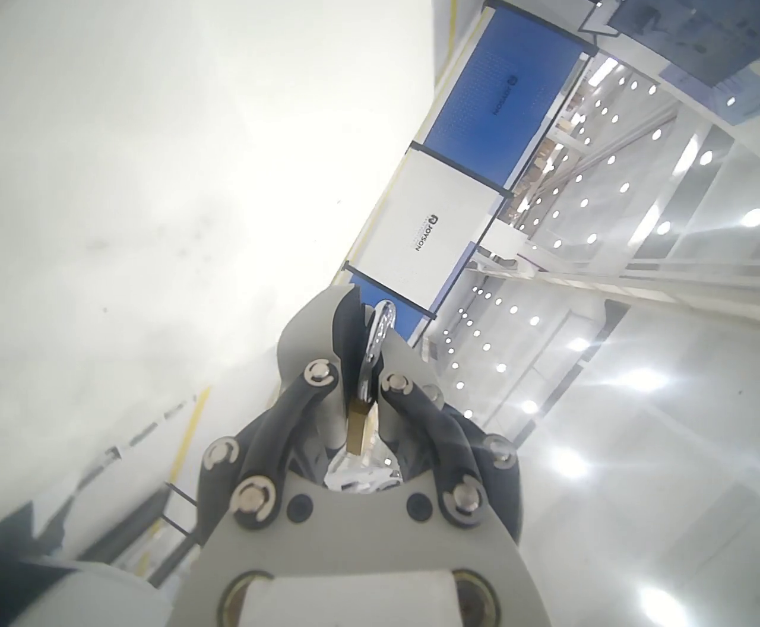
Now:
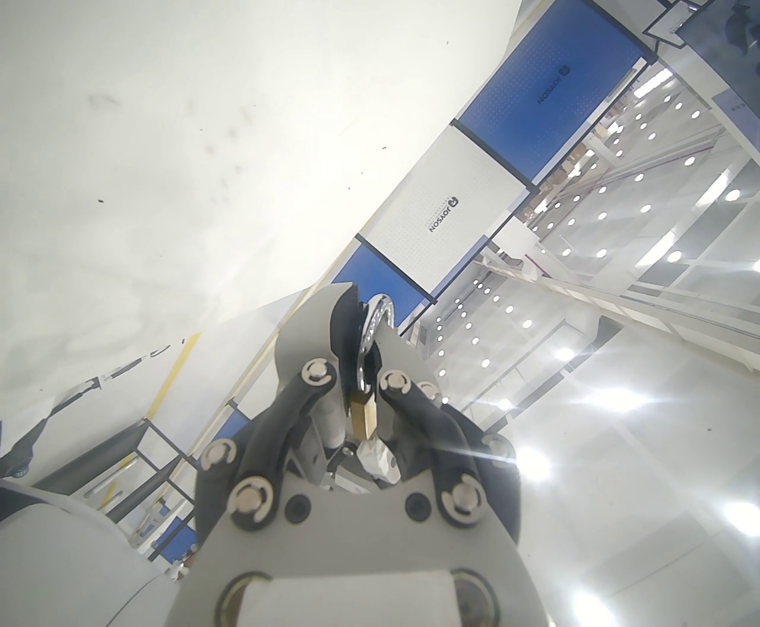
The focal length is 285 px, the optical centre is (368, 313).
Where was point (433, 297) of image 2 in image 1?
[432, 312]
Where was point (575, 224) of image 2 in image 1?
[560, 215]
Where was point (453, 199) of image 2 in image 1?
[433, 217]
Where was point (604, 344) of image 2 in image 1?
[615, 327]
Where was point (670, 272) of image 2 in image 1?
[663, 244]
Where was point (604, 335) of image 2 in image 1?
[613, 317]
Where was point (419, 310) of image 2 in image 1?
[423, 325]
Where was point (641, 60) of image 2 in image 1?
[583, 55]
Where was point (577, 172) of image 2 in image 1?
[550, 166]
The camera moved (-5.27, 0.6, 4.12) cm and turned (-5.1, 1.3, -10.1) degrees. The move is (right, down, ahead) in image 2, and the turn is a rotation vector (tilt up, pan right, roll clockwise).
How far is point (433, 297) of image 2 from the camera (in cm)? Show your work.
Same point in image 1: (432, 312)
Lens distortion: small
Corrected for the turn = (432, 312) rotated by (5.1, -1.3, 10.1) degrees = (427, 297)
Parallax in x = 427 − 433 = -6 px, too small to triangulate
Estimated depth ≈ 315.7 cm
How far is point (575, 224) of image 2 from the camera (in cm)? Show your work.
Same point in image 1: (560, 215)
Lens distortion: small
Corrected for the turn = (560, 215) rotated by (5.1, -1.3, 10.1) degrees = (573, 223)
Parallax in x = 573 − 575 = -2 px, too small to triangulate
Estimated depth ≈ 638.9 cm
